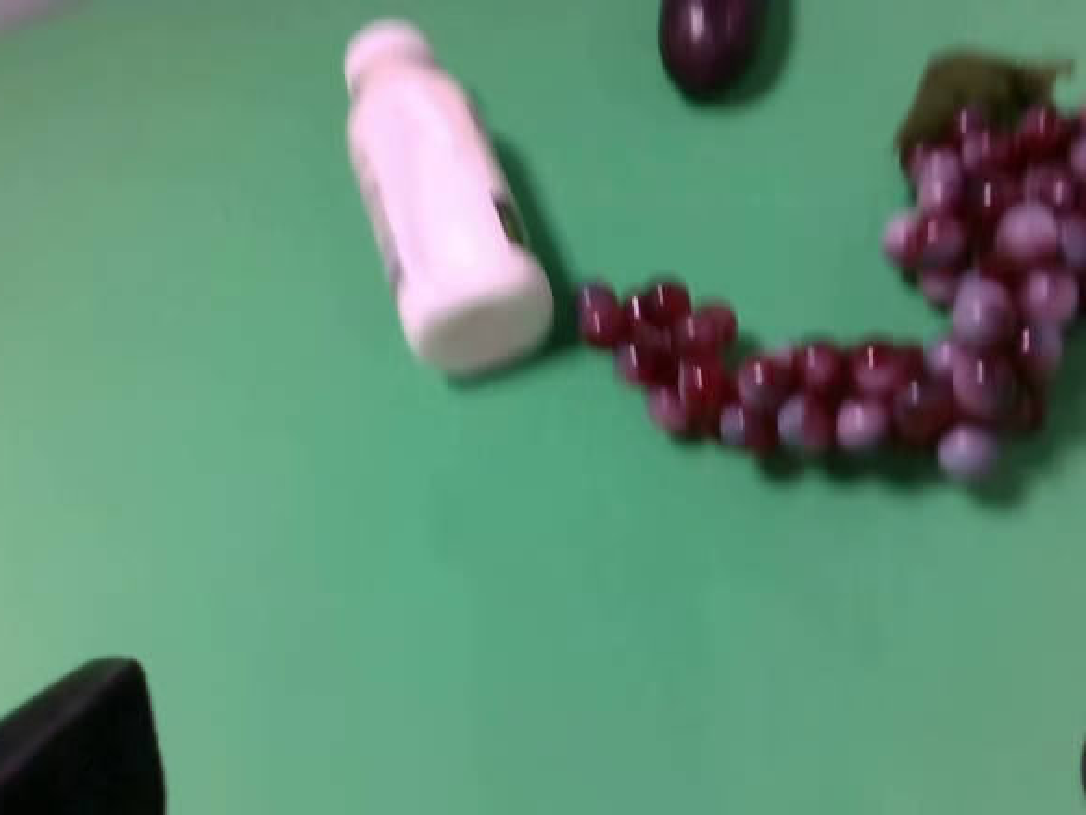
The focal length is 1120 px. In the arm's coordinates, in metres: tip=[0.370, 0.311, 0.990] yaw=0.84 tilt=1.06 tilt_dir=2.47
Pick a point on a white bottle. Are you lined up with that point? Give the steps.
White bottle: at (436, 200)
Going straight down, the gripper lands: below the picture
Offset right in the picture: about -0.062 m
Offset up in the picture: about 0.240 m
Picture right, in the arm's axes = (cos(yaw), sin(yaw)) = (cos(0.84), sin(0.84)) = (0.667, 0.745)
Picture up, in the arm's axes = (-sin(yaw), cos(yaw)) = (-0.745, 0.667)
Move = offset right * picture right + offset up * picture up = -0.062 * (0.667, 0.745) + 0.240 * (-0.745, 0.667) = (-0.220, 0.114) m
New position = tip + move = (0.370, 0.311) + (-0.220, 0.114) = (0.150, 0.425) m
Distance to move = sqrt((-0.220)^2 + 0.114^2) = 0.248 m
Lined up (within 0.02 m)? 0.248 >= 0.02, so no
